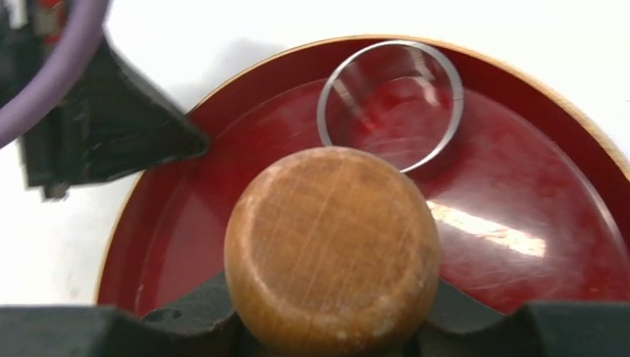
In this photo, of the spot at pixel (12, 263) and the spot at pixel (454, 254), the one closer to the camera is the spot at pixel (454, 254).
Seen from the camera, of the spot at pixel (415, 335) and the spot at pixel (406, 16) the further one is the spot at pixel (406, 16).
The spot at pixel (251, 241) has a depth from the camera of 7.5 cm.
From where the picture was taken, the spot at pixel (341, 77) is about 22.9 cm away.
The spot at pixel (415, 104) sits 23.8 cm from the camera.
